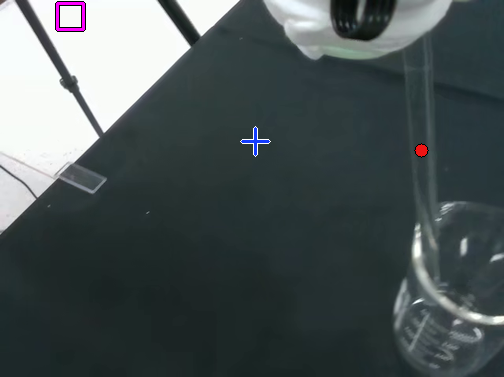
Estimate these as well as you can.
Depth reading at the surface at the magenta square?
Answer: around 2013 millimeters
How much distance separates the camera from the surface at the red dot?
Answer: around 419 millimeters
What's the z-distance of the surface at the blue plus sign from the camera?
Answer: around 444 millimeters
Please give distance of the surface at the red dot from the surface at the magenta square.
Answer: around 1957 millimeters
